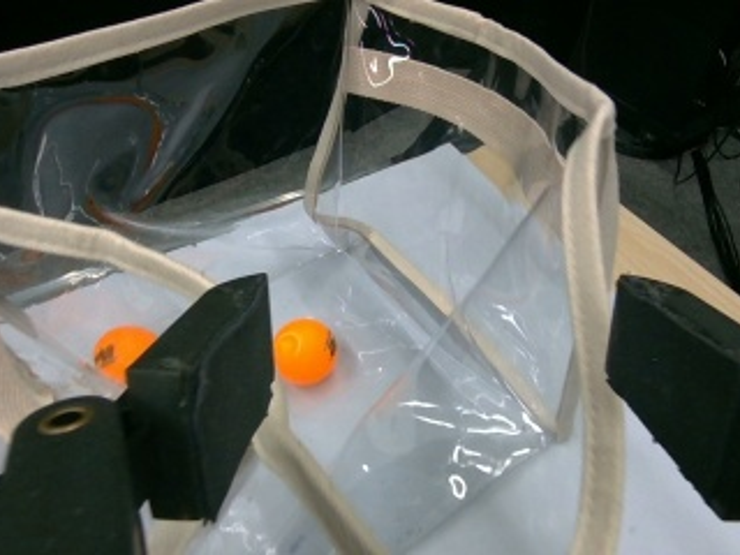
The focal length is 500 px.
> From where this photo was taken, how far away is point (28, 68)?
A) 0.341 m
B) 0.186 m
B) 0.186 m
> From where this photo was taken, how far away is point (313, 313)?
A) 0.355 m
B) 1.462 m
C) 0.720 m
A) 0.355 m
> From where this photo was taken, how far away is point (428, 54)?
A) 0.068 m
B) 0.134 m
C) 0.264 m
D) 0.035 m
C) 0.264 m
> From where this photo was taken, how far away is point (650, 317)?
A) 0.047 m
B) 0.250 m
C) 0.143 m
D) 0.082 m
D) 0.082 m
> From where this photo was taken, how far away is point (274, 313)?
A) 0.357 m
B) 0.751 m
A) 0.357 m
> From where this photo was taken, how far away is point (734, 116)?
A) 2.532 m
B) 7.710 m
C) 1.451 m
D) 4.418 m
C) 1.451 m
